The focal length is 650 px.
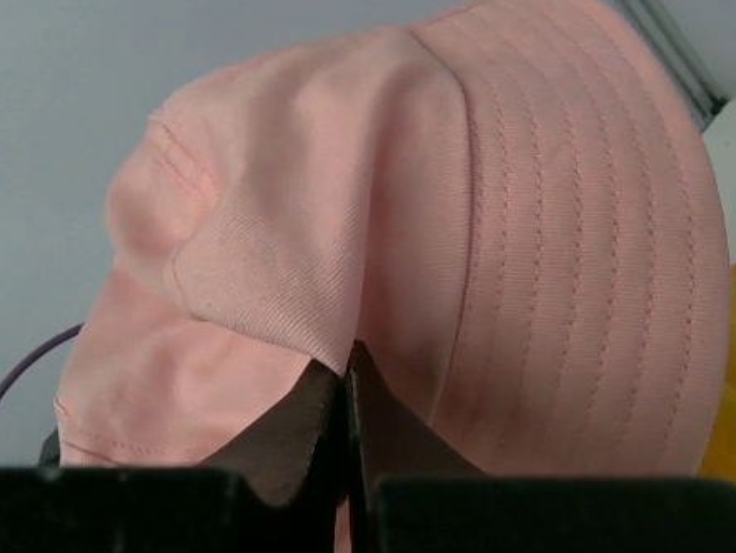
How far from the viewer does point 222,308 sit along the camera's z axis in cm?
14.7

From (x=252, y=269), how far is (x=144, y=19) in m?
0.608

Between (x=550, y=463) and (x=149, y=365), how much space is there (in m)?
0.107

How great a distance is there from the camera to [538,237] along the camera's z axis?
16.3 centimetres

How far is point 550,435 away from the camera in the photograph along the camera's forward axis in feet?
0.532

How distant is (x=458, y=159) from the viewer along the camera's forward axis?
163 mm

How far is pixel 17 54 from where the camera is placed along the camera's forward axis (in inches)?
24.64

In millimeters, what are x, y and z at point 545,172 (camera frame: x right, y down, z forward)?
(45, -27, 168)

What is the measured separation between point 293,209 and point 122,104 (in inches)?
23.72

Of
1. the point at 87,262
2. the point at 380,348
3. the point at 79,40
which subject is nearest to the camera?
the point at 380,348

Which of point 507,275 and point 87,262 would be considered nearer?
point 507,275

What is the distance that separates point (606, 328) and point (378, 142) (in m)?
0.073

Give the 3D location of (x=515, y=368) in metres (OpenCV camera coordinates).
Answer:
(0.036, 0.023, 0.161)

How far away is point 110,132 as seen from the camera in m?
0.681

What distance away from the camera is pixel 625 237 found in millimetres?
167

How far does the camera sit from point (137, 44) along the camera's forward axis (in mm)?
658

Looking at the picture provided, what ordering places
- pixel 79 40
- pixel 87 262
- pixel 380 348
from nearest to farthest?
1. pixel 380 348
2. pixel 79 40
3. pixel 87 262

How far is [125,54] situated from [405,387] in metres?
0.619

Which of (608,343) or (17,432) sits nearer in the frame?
(608,343)

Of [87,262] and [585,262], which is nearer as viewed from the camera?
[585,262]

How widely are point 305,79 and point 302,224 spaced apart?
0.154ft

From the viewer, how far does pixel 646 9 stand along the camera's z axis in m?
0.817

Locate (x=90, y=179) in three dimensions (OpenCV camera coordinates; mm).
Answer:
(-299, -105, 691)
